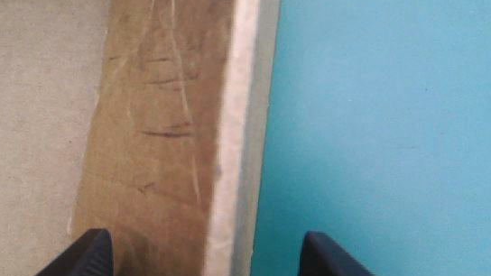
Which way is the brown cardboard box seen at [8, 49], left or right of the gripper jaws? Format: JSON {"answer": "left"}
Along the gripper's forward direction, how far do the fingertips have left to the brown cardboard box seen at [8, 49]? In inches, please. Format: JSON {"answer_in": 4.3}
